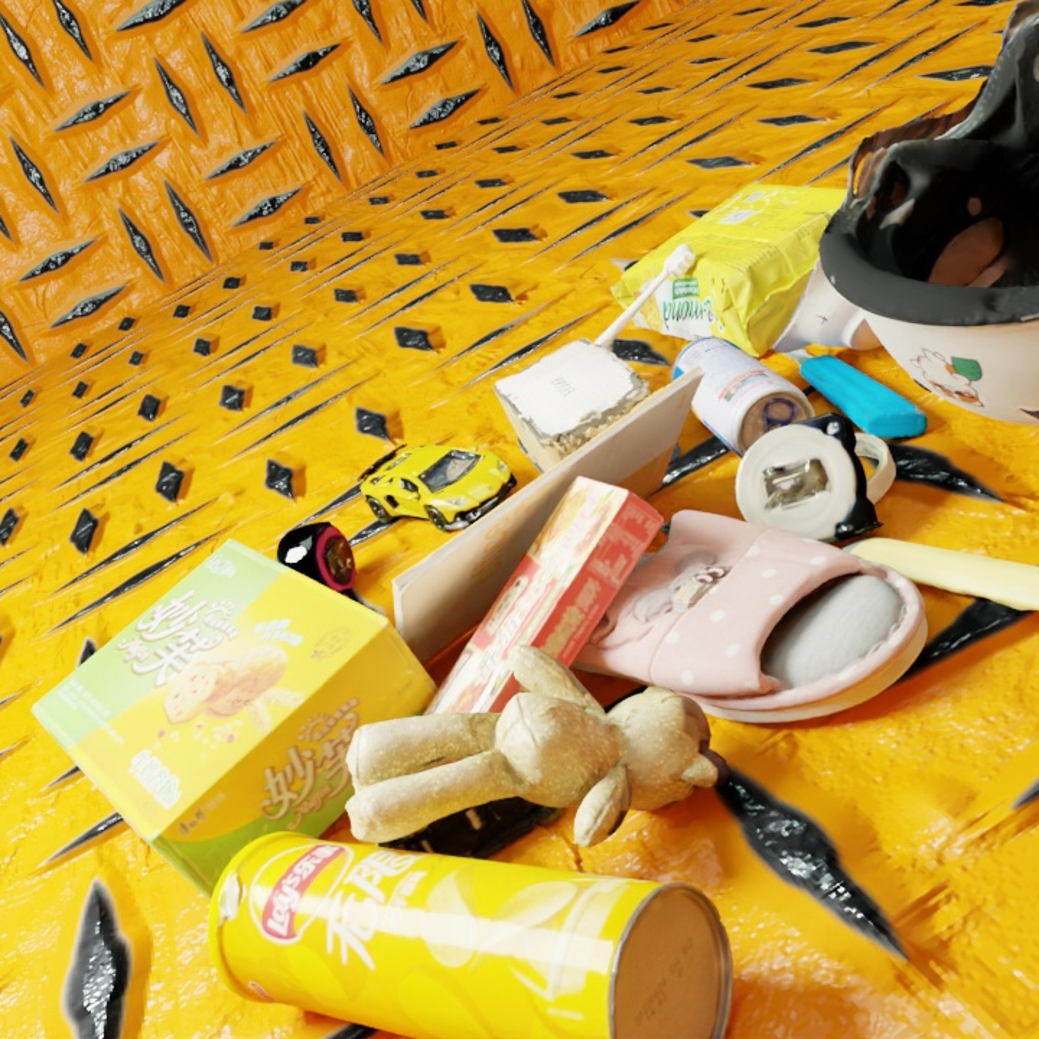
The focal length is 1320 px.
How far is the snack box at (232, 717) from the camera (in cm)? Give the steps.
Edges: (129, 827), (380, 611)
True size: about 18.3 cm
Size in pixels = sqrt((380 - 129)^2 + (827 - 611)^2) = 331 px
Distance = focal length * true size / size in pixels = 1320 * 18.3 / 331 = 73.0 cm
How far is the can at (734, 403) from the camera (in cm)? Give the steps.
Edges: (689, 344), (774, 428)
True size: about 7.6 cm
Size in pixels = sqrt((774 - 689)^2 + (428 - 344)^2) = 120 px
Distance = focal length * true size / size in pixels = 1320 * 7.6 / 120 = 83.6 cm
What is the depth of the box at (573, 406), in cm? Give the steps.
Edges: (520, 445), (631, 366)
True size: about 9.6 cm
Size in pixels = sqrt((631 - 520)^2 + (445 - 366)^2) = 136 px
Distance = focal length * true size / size in pixels = 1320 * 9.6 / 136 = 93.2 cm
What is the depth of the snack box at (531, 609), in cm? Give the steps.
Edges: (627, 488), (478, 713)
True size: about 13.3 cm
Size in pixels = sqrt((627 - 478)^2 + (713 - 488)^2) = 270 px
Distance = focal length * true size / size in pixels = 1320 * 13.3 / 270 = 65.0 cm
